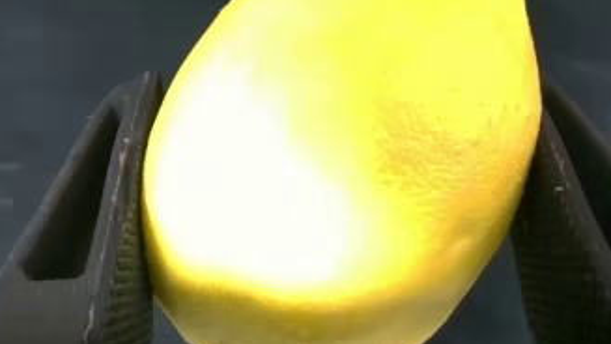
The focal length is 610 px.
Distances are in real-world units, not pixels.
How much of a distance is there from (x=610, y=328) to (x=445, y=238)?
22mm

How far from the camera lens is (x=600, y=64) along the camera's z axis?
0.587ft

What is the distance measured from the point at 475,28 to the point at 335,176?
0.032 m

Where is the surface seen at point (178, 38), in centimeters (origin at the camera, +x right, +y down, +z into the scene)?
(-3.4, -3.6, 15.6)

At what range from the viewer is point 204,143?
0.087 meters

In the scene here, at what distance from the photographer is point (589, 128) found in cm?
10.5

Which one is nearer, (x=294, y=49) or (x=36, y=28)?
(x=294, y=49)

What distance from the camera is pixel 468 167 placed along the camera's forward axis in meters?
0.088

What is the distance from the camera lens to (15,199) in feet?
0.562

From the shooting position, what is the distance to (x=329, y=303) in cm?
8.7

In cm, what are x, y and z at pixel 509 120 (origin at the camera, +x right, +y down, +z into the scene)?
(3.0, -0.8, 9.2)

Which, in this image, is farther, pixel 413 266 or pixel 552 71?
pixel 552 71

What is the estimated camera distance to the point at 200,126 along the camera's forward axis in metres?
0.088

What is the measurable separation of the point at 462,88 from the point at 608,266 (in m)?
0.030

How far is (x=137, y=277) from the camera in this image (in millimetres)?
94

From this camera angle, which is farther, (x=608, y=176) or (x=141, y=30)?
(x=141, y=30)

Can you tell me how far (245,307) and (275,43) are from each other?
38 millimetres

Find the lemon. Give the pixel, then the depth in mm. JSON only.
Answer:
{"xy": [337, 163], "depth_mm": 81}
